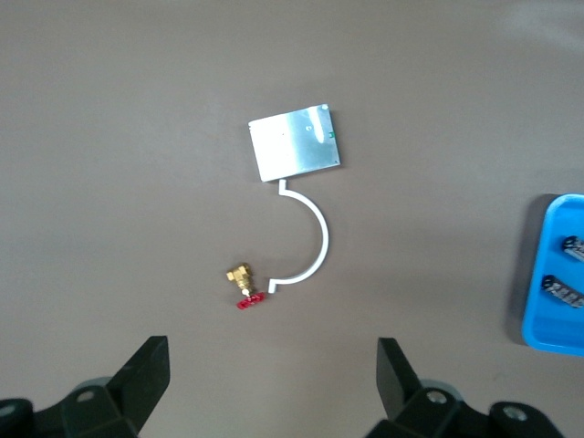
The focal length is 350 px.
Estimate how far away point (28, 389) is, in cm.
69.8
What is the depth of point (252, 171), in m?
0.618
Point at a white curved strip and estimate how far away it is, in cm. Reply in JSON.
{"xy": [283, 192], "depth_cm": 60.0}
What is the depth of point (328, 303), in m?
0.634
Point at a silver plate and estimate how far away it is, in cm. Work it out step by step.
Pixel: (295, 143)
Edge pixels: (254, 152), (334, 133)
Apparent span = sqrt((334 - 254)^2 + (152 - 133)^2) = 82 px
Actual span: about 13.2 cm
Depth = focal length * actual span / apparent span = 350 * 13.2 / 82 = 56.3 cm
